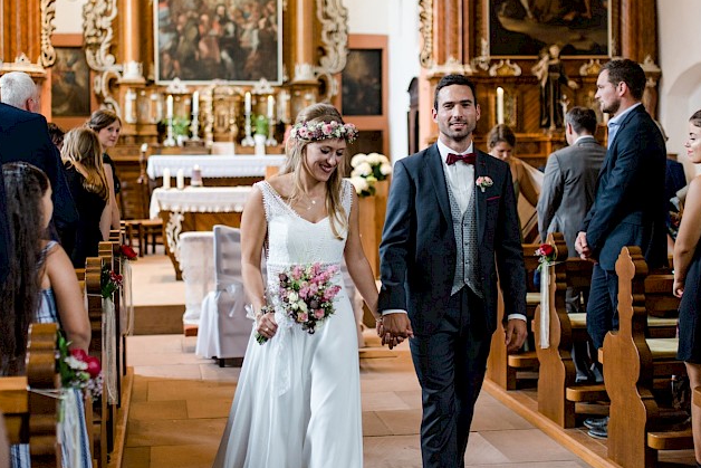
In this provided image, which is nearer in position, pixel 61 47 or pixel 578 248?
pixel 578 248

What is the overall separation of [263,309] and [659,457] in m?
2.66

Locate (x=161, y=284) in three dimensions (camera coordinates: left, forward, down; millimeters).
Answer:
(2125, 11664, 563)

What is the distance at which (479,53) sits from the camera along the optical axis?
12.9m

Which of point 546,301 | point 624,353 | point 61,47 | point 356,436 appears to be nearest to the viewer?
point 356,436

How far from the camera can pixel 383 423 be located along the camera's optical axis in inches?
260

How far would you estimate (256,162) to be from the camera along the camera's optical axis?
14.7 metres

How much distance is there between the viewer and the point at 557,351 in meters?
6.33

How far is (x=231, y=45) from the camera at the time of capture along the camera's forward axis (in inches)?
709

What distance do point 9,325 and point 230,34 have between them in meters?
15.4

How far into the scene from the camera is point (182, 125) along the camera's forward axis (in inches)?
675

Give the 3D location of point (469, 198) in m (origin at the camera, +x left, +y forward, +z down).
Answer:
(-0.50, 4.44, -0.15)

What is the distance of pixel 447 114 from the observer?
4.34m

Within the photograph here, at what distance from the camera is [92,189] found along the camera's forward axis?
631 cm

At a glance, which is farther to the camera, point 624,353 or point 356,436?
point 624,353

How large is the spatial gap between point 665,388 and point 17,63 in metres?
8.58

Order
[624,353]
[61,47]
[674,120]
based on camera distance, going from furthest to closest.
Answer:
1. [61,47]
2. [674,120]
3. [624,353]

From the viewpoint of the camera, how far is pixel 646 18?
12.8 metres

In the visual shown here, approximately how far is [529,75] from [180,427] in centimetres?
788

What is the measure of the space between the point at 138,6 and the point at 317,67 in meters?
3.29

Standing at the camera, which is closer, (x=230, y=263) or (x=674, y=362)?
(x=674, y=362)

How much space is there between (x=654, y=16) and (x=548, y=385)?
7733 mm

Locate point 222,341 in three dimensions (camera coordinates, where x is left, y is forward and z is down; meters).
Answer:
(1.01, 8.24, 0.84)
